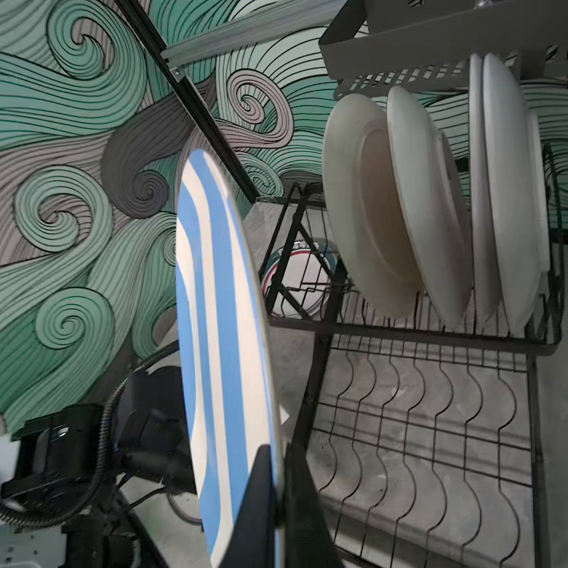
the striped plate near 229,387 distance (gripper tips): 0.03 m
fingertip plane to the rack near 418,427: 0.26 m
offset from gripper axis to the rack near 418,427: Right by 0.20 m, then down by 0.28 m
